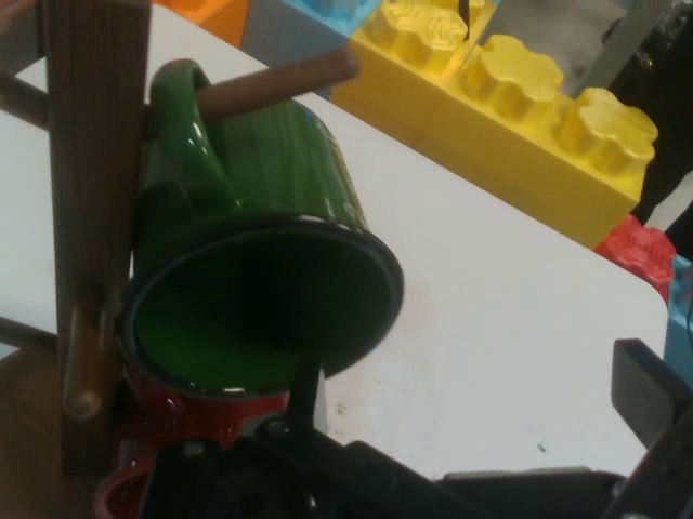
What is the distance between the camera and pixel 662,282?
(A) 1001 millimetres
(B) 3341 millimetres
(C) 1828 millimetres
Answer: A
I want the one farther from the camera, pixel 483,380 or pixel 480,156.
(A) pixel 483,380
(B) pixel 480,156
Answer: B
Say the depth of pixel 645,270.
(A) 3706 millimetres
(B) 7173 millimetres
(C) 1915 millimetres
(D) 989 millimetres
Answer: D
What is the depth value of pixel 11,127?
(A) 2377 millimetres
(B) 1095 millimetres
(C) 504 millimetres
Answer: C
Which would the camera see as farther away: pixel 342,265 or pixel 83,118?
(A) pixel 342,265
(B) pixel 83,118
Answer: A
Measure pixel 342,265 to pixel 11,127, straight line.
(A) 384 millimetres
(B) 187 millimetres
Answer: A
Kindly provide the distance between pixel 480,156 and pixel 483,380.
(A) 971 millimetres
(B) 501 millimetres
Answer: B
If you stretched a string from pixel 83,118 straight to pixel 662,282, how long would it be?
(A) 1001 millimetres
(B) 698 millimetres
Answer: A
